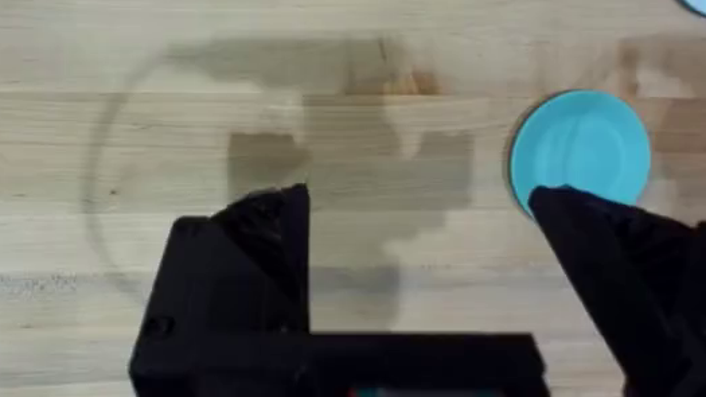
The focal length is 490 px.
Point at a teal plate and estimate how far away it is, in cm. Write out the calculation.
Position in the image: (580, 150)
Endpoints: (507, 159), (649, 140)
Size in the image = sqrt((649 - 507)^2 + (159 - 140)^2) = 143 px
True size: about 11.6 cm
Distance = focal length * true size / size in the image = 490 * 11.6 / 143 = 39.7 cm
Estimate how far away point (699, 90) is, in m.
0.398
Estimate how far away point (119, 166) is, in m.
0.373
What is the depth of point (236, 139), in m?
0.377
